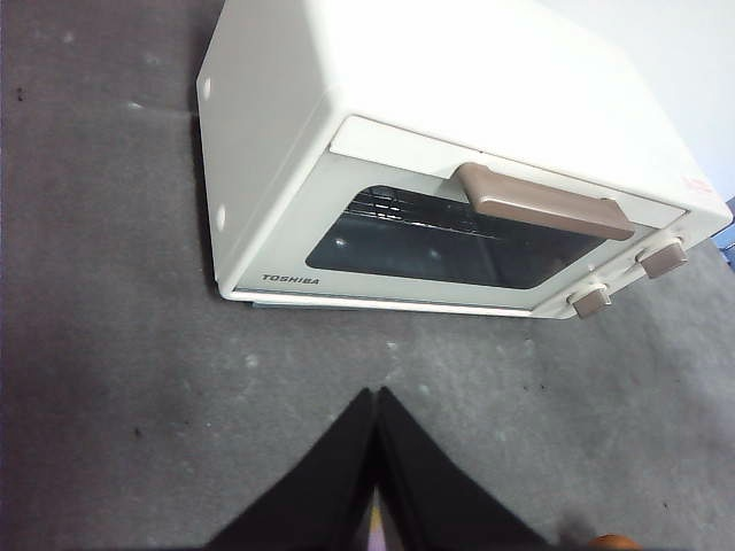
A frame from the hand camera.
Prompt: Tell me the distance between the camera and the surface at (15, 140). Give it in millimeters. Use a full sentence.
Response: The distance from the camera to the surface at (15, 140) is 362 mm.

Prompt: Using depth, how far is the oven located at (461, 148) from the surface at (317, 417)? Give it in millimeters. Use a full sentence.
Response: The distance separating the oven located at (461, 148) and the surface at (317, 417) is roughly 210 mm.

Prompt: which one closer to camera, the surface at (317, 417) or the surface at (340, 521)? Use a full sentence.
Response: Checking the surface at (317, 417) against the surface at (340, 521), the one with less depth is the surface at (340, 521).

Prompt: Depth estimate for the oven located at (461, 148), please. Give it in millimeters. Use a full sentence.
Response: The oven located at (461, 148) appears at a camera distance of 264 mm.

